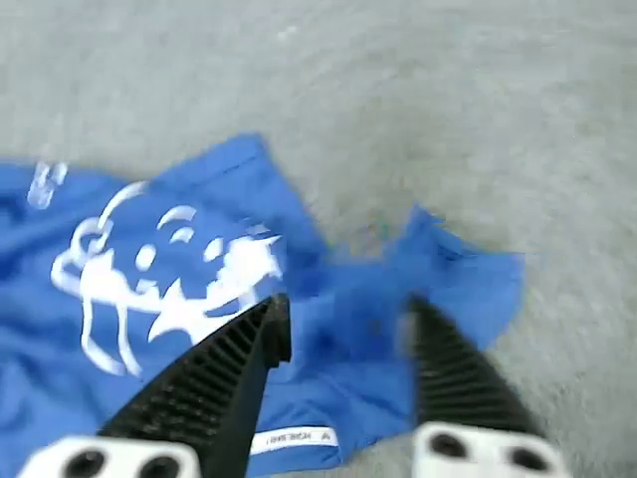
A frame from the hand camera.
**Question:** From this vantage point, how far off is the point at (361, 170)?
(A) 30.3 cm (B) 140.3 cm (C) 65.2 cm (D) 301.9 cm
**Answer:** A

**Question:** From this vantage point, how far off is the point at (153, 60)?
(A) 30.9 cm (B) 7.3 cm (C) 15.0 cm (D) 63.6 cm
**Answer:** A

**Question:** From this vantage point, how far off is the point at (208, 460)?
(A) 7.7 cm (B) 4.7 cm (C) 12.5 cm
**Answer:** A

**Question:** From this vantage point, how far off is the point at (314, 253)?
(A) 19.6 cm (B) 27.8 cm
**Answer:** B

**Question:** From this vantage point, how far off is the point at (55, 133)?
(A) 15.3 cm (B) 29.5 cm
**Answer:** B

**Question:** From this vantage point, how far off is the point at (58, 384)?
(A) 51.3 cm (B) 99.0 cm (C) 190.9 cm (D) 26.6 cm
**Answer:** D

